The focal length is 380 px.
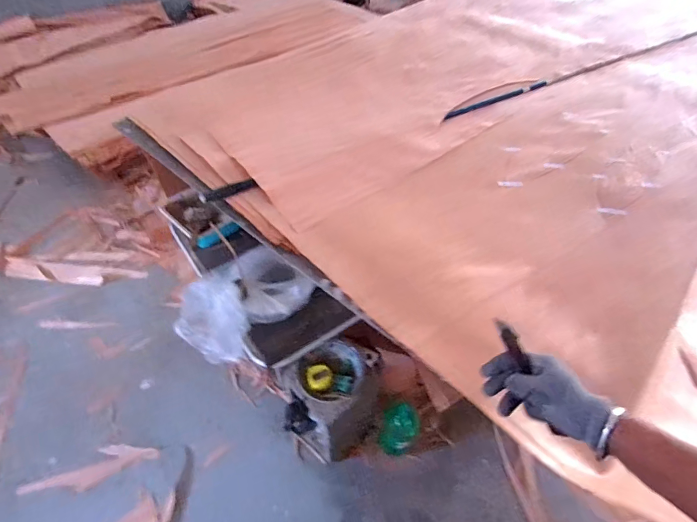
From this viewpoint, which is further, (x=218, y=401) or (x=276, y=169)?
(x=218, y=401)

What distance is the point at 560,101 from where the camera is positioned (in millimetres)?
1113

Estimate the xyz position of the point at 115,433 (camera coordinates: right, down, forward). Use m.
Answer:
(-0.781, 0.581, 1.264)

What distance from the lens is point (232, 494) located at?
1.196m

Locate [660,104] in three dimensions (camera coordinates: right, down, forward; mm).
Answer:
(891, -446, 1075)

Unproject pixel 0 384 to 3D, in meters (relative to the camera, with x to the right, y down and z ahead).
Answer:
(-1.275, 0.453, 1.378)

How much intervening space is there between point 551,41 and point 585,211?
2.688ft

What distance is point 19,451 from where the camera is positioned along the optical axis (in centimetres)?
124.4

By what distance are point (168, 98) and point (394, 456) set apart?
134.2 cm

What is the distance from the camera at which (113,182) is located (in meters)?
2.051

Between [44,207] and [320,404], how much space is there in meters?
1.940

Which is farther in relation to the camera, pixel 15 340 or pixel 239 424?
pixel 15 340

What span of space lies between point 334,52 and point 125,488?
163.1cm

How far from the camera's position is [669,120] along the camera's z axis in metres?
1.037

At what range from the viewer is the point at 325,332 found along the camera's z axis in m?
0.839

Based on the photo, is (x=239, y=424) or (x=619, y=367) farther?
(x=239, y=424)

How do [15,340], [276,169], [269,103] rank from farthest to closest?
[15,340] → [269,103] → [276,169]

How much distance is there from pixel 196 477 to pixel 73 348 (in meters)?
0.747

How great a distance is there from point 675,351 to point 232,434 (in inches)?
48.82

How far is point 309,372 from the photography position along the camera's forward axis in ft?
3.153

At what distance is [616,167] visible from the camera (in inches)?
35.29

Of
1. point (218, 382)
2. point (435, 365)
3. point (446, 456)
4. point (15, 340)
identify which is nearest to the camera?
point (435, 365)

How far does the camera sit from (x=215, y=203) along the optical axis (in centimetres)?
82.0
